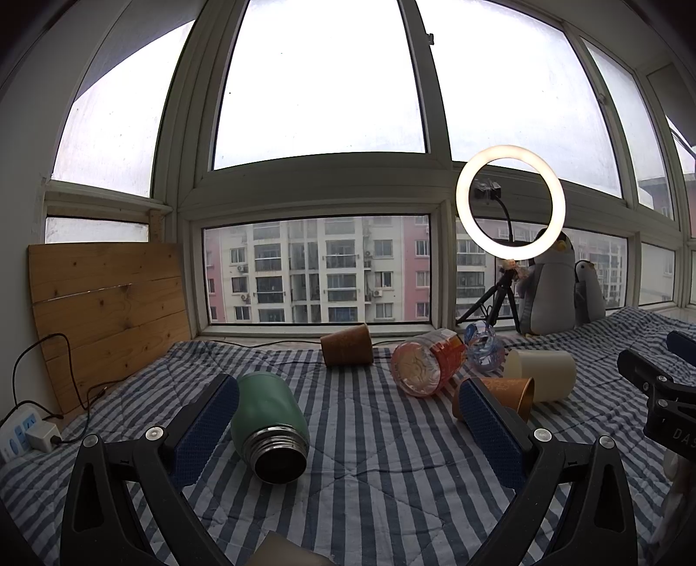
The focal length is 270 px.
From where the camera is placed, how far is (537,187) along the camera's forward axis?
1.802 feet

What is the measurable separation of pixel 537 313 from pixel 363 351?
0.466 meters

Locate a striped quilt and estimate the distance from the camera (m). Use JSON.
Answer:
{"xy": [369, 456], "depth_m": 0.234}

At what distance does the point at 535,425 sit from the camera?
235mm

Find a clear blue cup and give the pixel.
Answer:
[485, 346]

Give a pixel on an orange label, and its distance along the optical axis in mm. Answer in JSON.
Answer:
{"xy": [453, 352], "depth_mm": 353}

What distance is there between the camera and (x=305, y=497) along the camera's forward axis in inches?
7.02

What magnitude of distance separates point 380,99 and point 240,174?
1.383 feet

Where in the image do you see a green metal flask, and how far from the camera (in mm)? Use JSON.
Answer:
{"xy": [269, 424], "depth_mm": 200}

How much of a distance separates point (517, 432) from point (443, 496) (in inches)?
6.45

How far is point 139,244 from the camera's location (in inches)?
18.17

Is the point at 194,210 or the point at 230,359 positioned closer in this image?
the point at 230,359

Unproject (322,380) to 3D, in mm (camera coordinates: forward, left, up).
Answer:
(410, 41, -133)

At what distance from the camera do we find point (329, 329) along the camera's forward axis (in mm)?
678

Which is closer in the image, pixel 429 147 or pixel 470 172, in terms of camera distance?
pixel 470 172

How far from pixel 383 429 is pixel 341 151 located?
609mm

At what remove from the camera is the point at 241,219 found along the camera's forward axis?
2.115 ft

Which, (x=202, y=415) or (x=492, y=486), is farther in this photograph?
(x=492, y=486)

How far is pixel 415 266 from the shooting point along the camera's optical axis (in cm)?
67.3

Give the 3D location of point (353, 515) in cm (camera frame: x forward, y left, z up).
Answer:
(15.8, -0.3, -17.1)

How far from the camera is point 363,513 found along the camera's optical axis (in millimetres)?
161

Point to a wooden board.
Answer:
(108,313)
